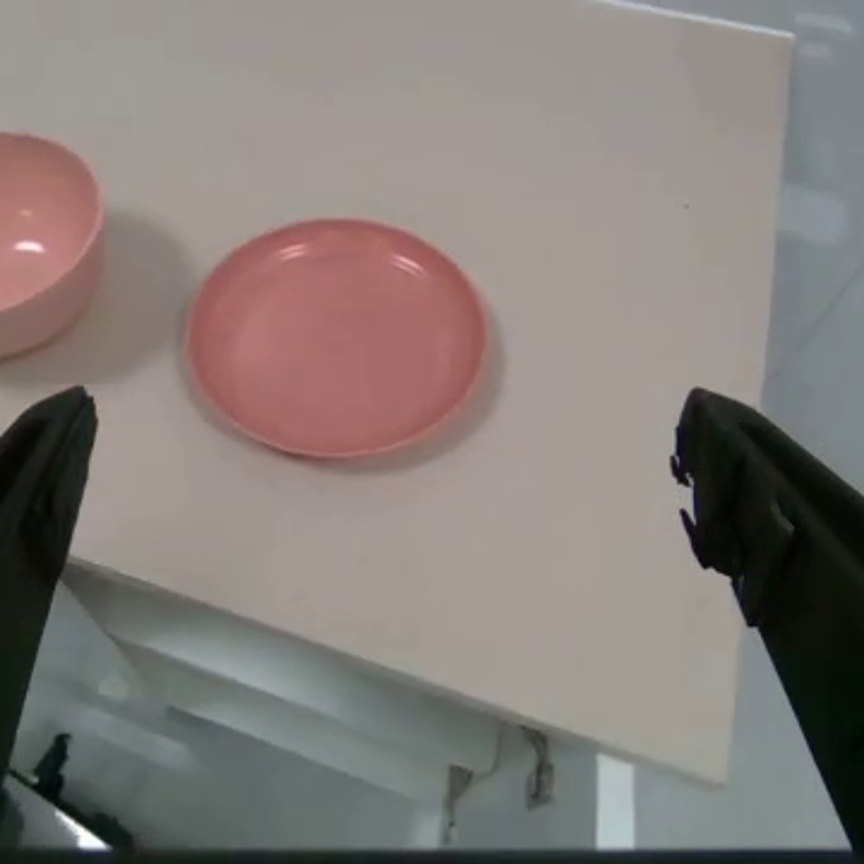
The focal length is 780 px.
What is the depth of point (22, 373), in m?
0.445
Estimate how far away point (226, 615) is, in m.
0.371
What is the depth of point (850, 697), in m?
0.085
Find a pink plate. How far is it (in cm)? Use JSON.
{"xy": [334, 320], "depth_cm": 45.9}
